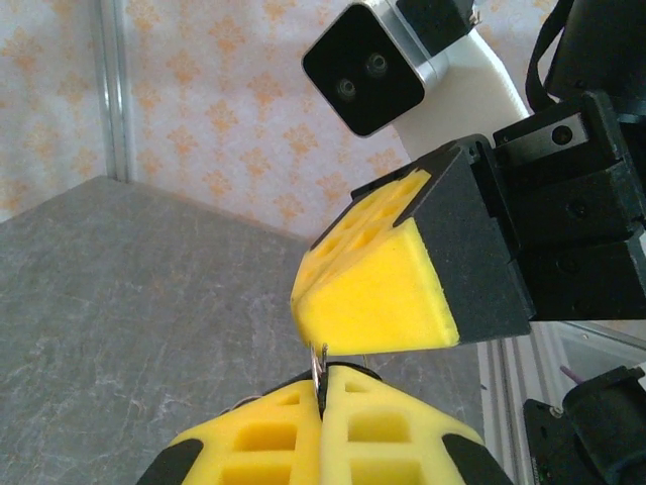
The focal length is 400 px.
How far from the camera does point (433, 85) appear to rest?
0.14m

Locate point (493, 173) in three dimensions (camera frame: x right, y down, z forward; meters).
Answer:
(0.058, -0.023, 0.132)

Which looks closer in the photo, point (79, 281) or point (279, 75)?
point (79, 281)

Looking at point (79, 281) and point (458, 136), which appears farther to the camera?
point (79, 281)

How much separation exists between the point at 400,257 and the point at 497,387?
504 mm

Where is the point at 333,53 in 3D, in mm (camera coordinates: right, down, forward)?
(6, -72, 150)

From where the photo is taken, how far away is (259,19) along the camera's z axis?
569mm

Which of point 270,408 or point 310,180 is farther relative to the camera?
point 310,180

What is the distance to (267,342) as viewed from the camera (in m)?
0.49

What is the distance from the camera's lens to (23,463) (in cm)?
33.0

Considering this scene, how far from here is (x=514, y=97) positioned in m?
0.14

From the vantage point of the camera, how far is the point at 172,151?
0.72m

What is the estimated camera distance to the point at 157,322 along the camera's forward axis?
1.570 feet

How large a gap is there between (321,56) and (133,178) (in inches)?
28.47

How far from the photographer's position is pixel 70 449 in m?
0.34

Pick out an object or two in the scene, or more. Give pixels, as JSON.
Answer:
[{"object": "keyring", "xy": [320, 364]}]

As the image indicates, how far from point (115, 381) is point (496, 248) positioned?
1.357 feet

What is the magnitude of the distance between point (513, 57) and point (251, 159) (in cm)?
41.7
